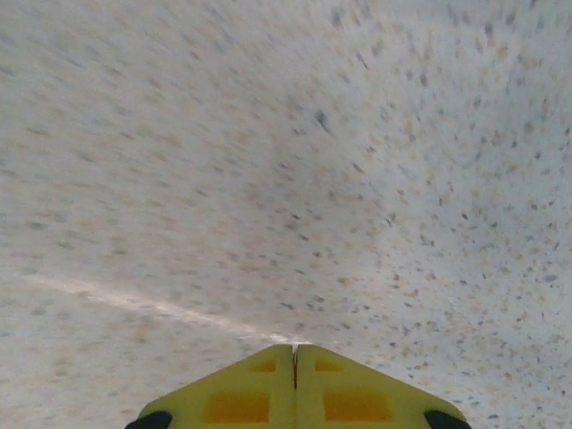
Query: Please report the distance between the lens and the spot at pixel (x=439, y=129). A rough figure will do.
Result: Approx. 135 mm.
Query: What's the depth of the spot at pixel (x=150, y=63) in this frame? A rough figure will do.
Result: Approx. 136 mm.
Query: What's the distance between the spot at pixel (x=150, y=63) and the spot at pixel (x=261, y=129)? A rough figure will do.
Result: Approx. 43 mm.
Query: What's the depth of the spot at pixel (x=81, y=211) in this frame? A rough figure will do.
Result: Approx. 149 mm.
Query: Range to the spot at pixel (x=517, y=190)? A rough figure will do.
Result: Approx. 138 mm.
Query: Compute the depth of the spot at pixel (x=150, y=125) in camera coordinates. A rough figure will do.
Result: Approx. 140 mm.
